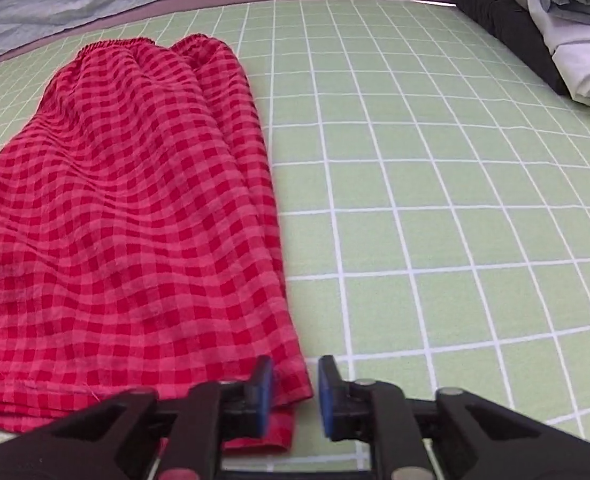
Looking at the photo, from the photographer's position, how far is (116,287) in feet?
0.632

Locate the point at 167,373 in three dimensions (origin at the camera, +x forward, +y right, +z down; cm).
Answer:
(15.3, -5.3, 5.5)

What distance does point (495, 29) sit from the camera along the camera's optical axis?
419mm

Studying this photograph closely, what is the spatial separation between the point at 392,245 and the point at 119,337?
0.498 ft

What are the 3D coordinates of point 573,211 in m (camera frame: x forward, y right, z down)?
(0.229, 0.195, -0.023)

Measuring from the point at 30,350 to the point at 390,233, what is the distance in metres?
0.203

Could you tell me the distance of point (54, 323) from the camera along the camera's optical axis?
0.169 meters

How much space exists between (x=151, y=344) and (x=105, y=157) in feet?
0.522

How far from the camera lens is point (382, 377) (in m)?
0.168

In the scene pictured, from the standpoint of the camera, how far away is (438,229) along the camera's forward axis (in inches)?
8.77

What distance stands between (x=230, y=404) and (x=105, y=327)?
0.124 meters

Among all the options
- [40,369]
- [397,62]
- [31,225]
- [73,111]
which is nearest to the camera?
[40,369]

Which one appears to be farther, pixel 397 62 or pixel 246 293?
pixel 397 62

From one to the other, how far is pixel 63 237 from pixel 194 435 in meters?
0.194

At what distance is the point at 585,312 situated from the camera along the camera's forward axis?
0.591ft

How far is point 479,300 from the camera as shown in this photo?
0.624 ft

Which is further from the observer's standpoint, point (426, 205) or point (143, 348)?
point (426, 205)

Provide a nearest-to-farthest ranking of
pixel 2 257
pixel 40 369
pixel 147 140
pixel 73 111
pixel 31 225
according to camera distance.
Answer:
pixel 40 369, pixel 2 257, pixel 31 225, pixel 147 140, pixel 73 111

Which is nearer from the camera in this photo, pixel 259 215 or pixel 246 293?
pixel 246 293

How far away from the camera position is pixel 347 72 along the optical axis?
1.145ft

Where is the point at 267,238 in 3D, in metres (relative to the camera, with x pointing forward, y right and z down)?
(0.207, -0.014, -0.001)

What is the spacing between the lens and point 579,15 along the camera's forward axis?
276 mm

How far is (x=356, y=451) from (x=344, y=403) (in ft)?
0.236
